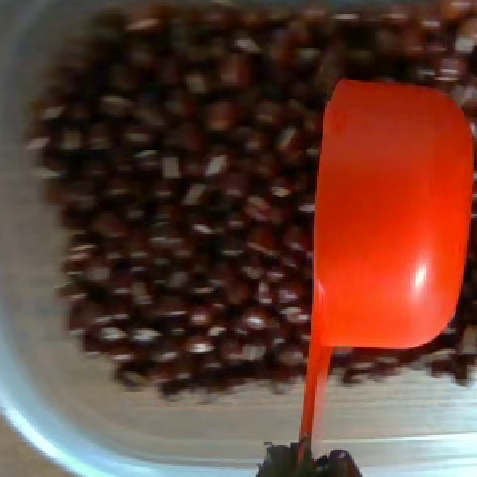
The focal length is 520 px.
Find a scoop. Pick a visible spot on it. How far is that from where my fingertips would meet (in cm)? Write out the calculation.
Where the fingertips would meet: pixel (317, 474), depth ≈ 9.5 cm
Scoop: pixel (396, 151), depth ≈ 9.6 cm
Forward = object depth - fingertip depth = 9.6 - 9.5 = 0.1 cm
Right of the fingertips ≈ 1.4 cm
Down from the fingertips ≈ -5.9 cm
Straight-line distance = sqrt(forward^2 + right^2 + down^2) = sqrt(0.1^2 + 1.4^2 + (-5.9)^2) = 6.1 cm
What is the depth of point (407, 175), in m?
0.095
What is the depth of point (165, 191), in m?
0.117
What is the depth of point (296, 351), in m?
0.132
